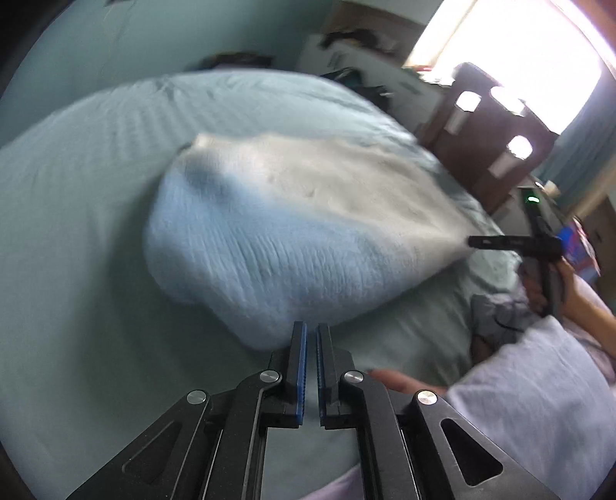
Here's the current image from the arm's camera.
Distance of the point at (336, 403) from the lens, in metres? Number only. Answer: 0.07
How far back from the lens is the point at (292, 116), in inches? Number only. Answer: 19
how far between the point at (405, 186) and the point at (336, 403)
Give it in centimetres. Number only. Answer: 44
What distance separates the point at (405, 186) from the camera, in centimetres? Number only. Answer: 42
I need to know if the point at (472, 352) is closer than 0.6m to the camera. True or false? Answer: true
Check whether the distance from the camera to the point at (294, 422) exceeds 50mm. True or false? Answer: true
